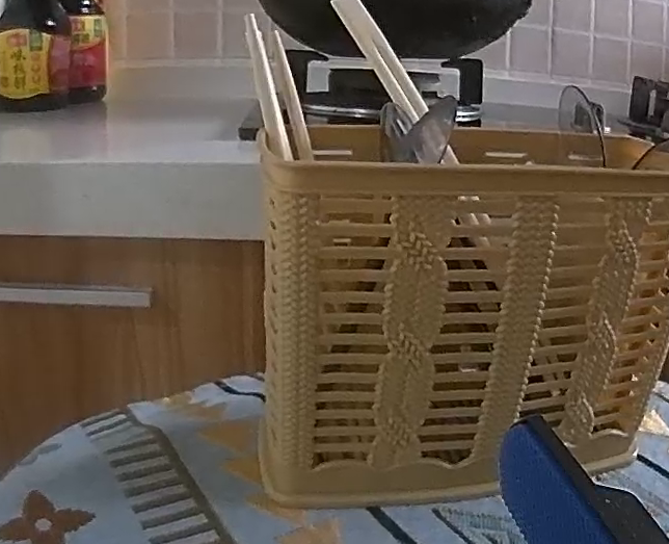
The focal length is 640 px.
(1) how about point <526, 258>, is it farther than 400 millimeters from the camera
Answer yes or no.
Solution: no
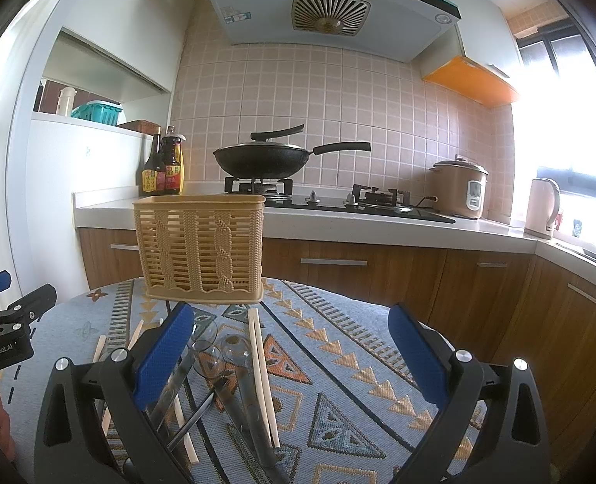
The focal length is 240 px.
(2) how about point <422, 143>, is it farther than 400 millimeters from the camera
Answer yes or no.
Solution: yes
